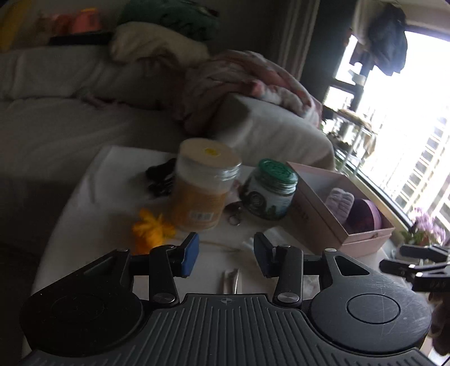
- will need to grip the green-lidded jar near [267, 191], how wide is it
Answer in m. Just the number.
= 0.073
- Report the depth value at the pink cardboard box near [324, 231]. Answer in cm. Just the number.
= 28.5
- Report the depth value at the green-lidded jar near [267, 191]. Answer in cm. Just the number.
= 29.3
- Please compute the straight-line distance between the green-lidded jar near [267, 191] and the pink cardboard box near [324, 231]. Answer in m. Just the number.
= 0.107
